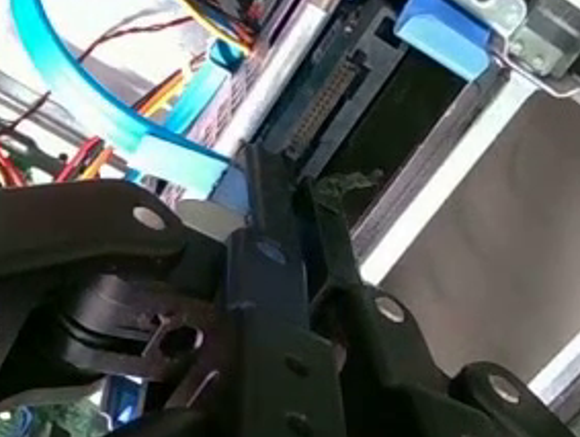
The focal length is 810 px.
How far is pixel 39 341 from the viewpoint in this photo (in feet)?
0.346

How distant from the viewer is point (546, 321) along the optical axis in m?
0.202

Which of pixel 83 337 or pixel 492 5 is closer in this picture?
pixel 83 337

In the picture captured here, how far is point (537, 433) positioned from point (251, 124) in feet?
0.270

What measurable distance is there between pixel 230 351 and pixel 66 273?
2.2cm

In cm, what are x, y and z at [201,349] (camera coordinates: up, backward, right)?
(-1.8, -10.7, -1.2)

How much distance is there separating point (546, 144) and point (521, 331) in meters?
0.069

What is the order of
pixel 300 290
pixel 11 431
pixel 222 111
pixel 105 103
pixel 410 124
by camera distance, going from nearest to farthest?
1. pixel 300 290
2. pixel 105 103
3. pixel 410 124
4. pixel 222 111
5. pixel 11 431

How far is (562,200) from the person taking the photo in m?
0.233

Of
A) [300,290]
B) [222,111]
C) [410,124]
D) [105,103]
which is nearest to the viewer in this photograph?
[300,290]

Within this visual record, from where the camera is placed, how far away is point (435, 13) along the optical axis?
14.3 cm

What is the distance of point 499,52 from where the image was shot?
0.150 m

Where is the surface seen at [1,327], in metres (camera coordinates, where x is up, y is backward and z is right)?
(-0.013, -0.092, -0.034)

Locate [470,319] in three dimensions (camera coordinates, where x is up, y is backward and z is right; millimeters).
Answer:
(-31, -251, 54)

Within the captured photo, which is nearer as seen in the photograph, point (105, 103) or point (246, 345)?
point (246, 345)

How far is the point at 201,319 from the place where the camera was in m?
0.111

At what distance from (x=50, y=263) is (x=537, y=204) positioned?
182 millimetres

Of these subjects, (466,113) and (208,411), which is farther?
(466,113)

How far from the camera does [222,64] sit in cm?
21.4

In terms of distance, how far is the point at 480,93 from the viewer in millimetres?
158

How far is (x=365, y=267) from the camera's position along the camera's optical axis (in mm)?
170

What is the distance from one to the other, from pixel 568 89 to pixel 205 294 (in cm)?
8.1

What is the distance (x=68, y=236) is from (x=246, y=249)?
0.096 ft
